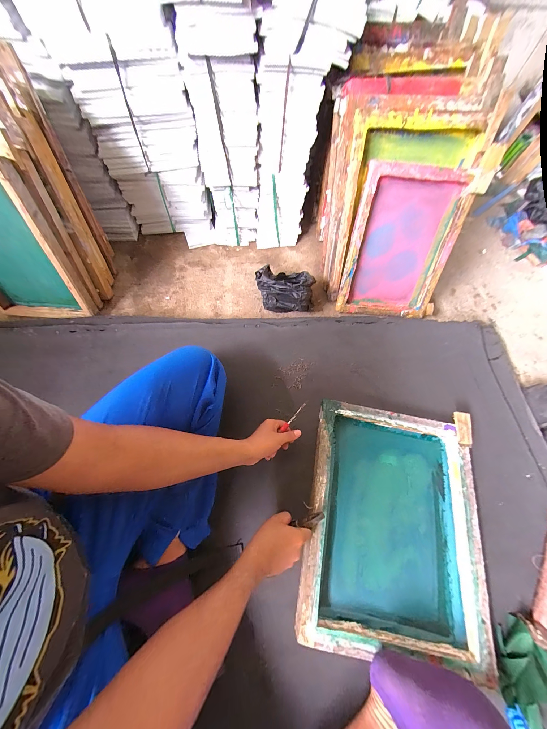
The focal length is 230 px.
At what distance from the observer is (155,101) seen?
54.8cm

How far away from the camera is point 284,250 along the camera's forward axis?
0.889 metres

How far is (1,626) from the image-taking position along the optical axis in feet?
0.722

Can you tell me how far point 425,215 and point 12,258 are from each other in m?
1.123

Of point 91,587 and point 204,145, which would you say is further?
point 204,145

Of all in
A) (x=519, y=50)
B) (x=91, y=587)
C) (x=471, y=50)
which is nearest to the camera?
(x=91, y=587)

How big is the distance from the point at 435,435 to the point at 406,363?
7.77 inches

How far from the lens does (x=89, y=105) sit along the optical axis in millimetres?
541

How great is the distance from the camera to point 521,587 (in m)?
0.483

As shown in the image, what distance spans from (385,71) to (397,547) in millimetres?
1078

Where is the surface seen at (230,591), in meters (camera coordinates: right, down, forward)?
(-0.064, 0.338, 0.344)

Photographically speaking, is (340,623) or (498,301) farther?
(498,301)

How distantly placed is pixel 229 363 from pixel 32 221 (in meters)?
0.544

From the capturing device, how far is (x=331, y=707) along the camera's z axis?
1.274 feet

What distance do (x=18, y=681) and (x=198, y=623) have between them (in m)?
0.172

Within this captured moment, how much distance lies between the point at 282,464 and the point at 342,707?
0.390 m

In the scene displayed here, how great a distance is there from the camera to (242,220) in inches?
31.93

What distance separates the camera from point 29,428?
0.810ft

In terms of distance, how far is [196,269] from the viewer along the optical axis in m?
0.843

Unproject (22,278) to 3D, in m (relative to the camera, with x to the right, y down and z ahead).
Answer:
(-0.708, -0.243, 0.653)

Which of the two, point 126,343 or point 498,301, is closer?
point 126,343

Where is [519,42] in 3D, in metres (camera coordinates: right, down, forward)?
(0.843, -1.104, 0.791)

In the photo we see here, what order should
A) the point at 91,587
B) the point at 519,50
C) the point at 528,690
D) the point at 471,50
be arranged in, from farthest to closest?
the point at 519,50
the point at 471,50
the point at 528,690
the point at 91,587
